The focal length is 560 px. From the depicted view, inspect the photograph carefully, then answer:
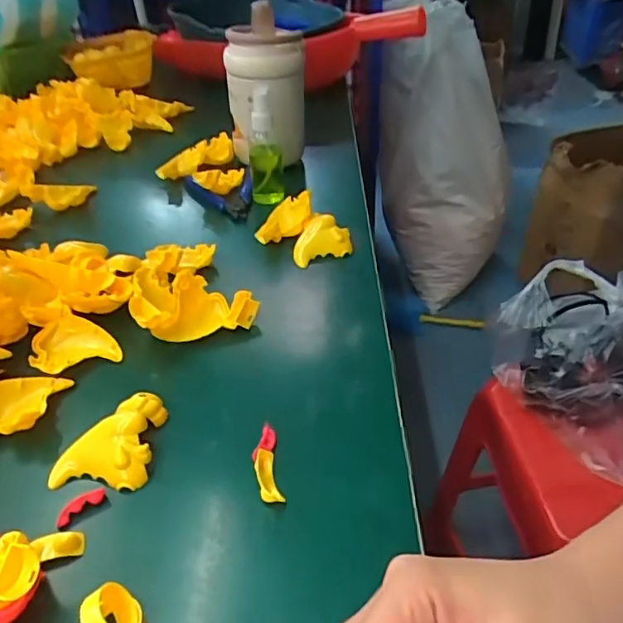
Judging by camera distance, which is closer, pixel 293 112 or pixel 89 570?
pixel 89 570

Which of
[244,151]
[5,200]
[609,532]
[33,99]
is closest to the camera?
[609,532]

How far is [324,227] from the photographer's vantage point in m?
0.52

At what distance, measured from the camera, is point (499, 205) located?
159.7cm

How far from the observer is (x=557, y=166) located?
138.4cm

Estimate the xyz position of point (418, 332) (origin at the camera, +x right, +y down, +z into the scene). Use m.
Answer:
(0.289, 0.057, 1.505)

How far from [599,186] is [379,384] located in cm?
109.8

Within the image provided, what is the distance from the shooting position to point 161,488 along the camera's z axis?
0.33 m

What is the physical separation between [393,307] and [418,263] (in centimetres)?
15.5

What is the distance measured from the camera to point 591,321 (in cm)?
61.4

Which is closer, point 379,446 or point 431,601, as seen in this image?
point 431,601

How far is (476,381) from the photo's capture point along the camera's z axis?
1479mm

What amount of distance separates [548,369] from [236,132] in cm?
45.5

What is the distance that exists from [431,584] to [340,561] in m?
0.10

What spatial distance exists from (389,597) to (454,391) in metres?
1.32

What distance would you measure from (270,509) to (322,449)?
0.05m

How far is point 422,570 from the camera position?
0.21m

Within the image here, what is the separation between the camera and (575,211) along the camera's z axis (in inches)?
51.44

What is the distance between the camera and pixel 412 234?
1595 mm

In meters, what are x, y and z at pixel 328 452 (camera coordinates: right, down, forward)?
(0.011, 0.090, 0.355)

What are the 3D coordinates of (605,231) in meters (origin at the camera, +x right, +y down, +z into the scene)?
(0.695, -0.189, 1.323)

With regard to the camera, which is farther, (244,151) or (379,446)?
(244,151)

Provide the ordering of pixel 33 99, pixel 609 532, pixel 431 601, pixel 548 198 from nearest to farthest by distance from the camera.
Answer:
pixel 431 601
pixel 609 532
pixel 33 99
pixel 548 198
